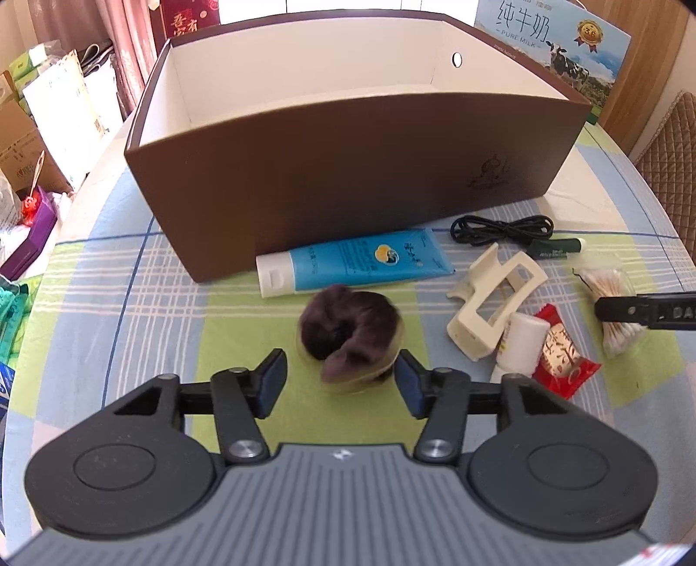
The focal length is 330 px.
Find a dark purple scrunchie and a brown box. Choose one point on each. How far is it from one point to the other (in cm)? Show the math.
Dark purple scrunchie: at (348, 327), depth ≈ 15.0 cm
Brown box: at (348, 173), depth ≈ 18.1 cm
Difference in the image plane ≈ 8.3 cm
Depth difference = 18.1 - 15.0 = 3.1 cm
Total distance = √(difference in the image plane² + depth difference²) = √(8.3² + 3.1²) = 8.9 cm
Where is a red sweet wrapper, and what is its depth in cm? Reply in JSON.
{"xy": [561, 352], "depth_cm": 16.7}
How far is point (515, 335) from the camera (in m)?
0.166
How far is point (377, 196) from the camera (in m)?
0.206
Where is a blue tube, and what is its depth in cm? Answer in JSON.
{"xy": [361, 261], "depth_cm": 22.2}
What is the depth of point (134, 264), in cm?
23.0
